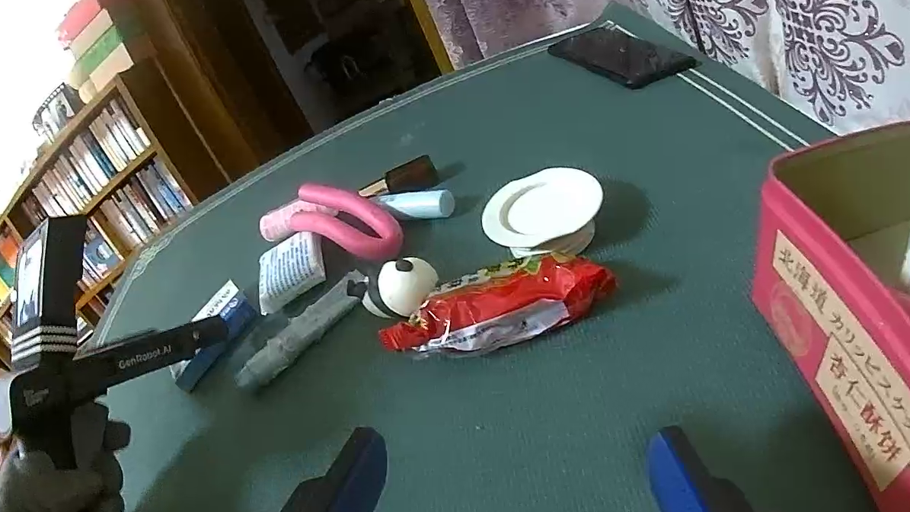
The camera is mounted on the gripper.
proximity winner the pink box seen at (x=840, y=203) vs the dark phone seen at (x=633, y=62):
the pink box
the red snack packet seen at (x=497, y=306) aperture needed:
1.5 inches
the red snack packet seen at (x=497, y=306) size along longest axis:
4.4 inches
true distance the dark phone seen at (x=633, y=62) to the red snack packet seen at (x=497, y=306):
12.1 inches
